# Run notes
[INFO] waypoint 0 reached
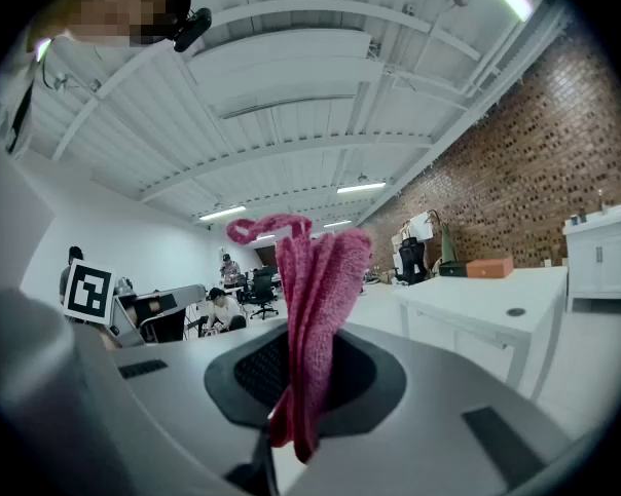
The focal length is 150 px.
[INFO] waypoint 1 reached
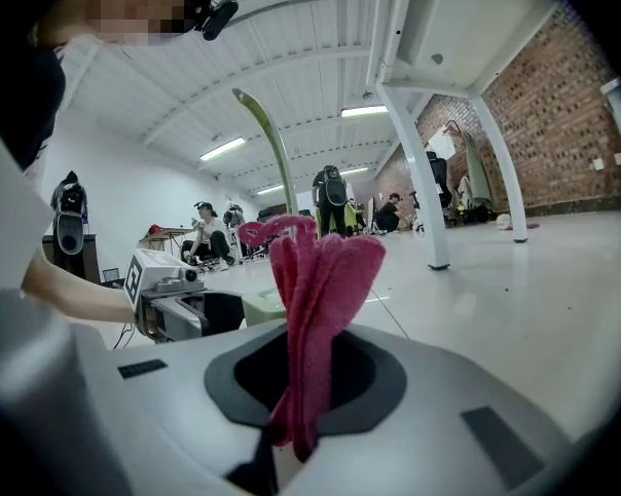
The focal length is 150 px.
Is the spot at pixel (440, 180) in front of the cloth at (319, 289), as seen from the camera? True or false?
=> False
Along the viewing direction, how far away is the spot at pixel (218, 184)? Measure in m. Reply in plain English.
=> The spot at pixel (218, 184) has a depth from the camera of 4.49 m.
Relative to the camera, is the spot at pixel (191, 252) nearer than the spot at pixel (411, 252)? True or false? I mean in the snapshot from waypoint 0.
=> False
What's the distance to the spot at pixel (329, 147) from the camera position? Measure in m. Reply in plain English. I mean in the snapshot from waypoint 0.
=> In camera coordinates, the spot at pixel (329, 147) has a depth of 2.11 m.
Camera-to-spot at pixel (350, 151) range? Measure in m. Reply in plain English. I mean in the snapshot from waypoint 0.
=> Measured from the camera, the spot at pixel (350, 151) is 2.54 m away.
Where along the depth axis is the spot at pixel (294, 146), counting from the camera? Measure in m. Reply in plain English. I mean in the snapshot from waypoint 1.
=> The camera is separated from the spot at pixel (294, 146) by 3.90 m.
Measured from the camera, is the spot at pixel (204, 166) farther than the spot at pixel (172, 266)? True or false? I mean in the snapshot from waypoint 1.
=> True
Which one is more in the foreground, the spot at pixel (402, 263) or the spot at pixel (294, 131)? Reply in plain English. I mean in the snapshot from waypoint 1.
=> Between the spot at pixel (402, 263) and the spot at pixel (294, 131), the one that comes first in depth is the spot at pixel (402, 263).
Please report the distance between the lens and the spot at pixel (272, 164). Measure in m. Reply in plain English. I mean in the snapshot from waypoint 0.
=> In camera coordinates, the spot at pixel (272, 164) has a depth of 2.57 m.
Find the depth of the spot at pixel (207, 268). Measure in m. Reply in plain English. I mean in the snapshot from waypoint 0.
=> Seen from the camera, the spot at pixel (207, 268) lies at a depth of 4.12 m.
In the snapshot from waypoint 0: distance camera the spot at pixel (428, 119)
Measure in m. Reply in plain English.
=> The spot at pixel (428, 119) is at a depth of 1.73 m.
